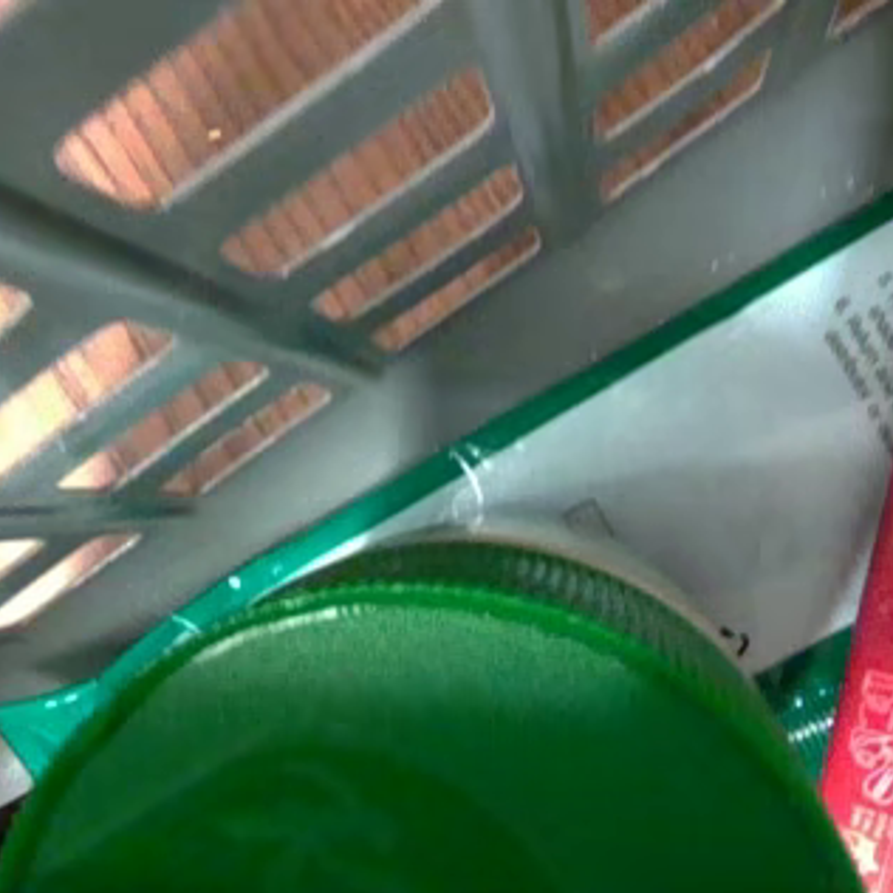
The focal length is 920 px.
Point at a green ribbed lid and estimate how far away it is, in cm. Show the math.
Pixel: (442, 801)
Edges: (43, 778), (803, 778)
Size in pixels = 803 − 43 = 760 px
Physical size ≈ 5.1 cm
Distance = focal length × physical size / size in pixels = 920 × 5.1 / 760 = 6.2 cm
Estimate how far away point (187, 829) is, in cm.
6.1
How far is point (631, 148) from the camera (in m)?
0.118
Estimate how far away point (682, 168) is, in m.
0.137
